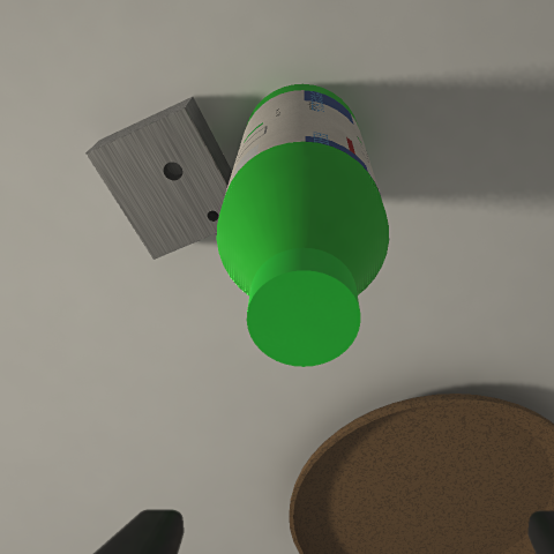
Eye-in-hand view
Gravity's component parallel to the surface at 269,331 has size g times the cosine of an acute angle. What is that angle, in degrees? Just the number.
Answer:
90
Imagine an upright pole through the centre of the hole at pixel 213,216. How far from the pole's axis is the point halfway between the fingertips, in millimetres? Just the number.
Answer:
63
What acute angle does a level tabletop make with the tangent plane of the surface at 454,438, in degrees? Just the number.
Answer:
0
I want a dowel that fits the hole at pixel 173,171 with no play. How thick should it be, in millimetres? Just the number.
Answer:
9
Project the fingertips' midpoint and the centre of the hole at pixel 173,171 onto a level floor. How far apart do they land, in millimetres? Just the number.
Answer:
70
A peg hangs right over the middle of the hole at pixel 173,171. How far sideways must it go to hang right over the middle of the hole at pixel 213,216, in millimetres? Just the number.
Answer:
29
